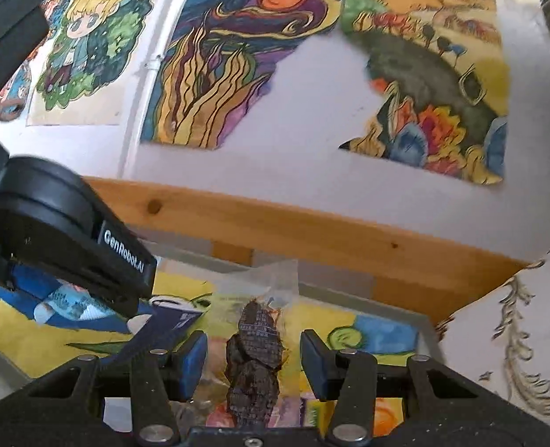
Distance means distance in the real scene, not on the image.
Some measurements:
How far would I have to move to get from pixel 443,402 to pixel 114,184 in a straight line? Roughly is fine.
43 centimeters

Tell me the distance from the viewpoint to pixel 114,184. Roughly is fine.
40 centimeters

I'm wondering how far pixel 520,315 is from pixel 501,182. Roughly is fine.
24 centimeters

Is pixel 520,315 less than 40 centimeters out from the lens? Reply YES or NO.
YES

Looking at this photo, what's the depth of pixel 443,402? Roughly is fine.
6 centimeters

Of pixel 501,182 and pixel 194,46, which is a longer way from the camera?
Pixel 194,46

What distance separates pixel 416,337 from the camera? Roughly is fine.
30 centimeters

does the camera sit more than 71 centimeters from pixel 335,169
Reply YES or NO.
NO

